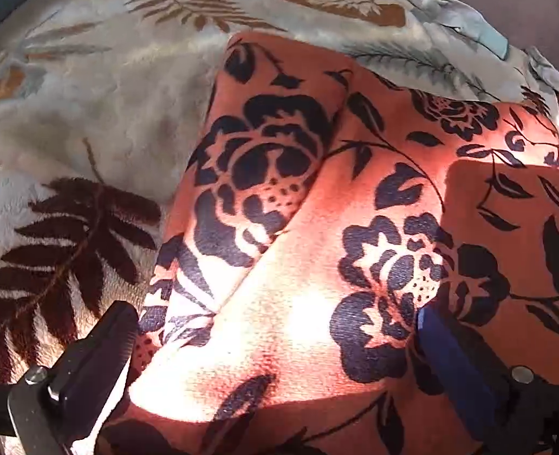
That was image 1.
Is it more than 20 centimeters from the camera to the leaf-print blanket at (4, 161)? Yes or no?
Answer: no
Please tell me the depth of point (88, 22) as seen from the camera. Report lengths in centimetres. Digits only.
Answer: 20.4
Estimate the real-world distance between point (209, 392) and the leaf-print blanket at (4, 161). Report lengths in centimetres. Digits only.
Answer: 15.0
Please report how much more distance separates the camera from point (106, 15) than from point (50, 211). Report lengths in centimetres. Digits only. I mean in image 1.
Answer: 8.8
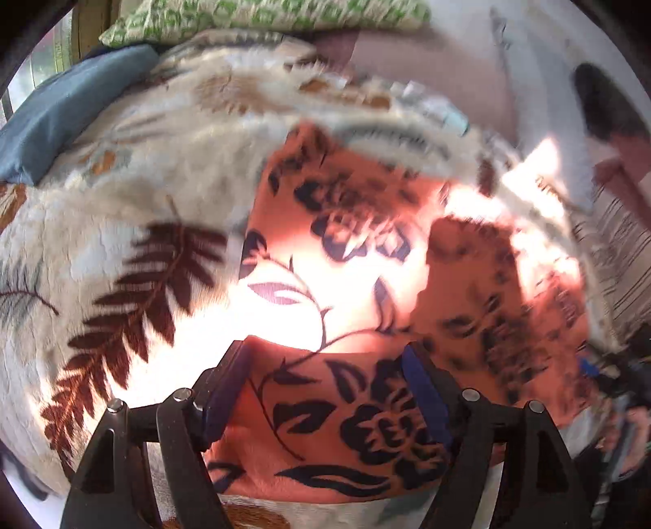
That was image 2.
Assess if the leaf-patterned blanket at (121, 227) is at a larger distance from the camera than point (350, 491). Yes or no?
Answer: yes
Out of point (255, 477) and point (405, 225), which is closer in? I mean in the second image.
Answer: point (255, 477)
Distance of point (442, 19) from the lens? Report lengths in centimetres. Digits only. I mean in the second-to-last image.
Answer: 36.0
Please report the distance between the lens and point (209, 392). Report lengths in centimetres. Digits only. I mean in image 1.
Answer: 7.3
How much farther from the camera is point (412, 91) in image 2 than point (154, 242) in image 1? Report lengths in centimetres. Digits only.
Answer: 22.1
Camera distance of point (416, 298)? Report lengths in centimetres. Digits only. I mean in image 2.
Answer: 13.7
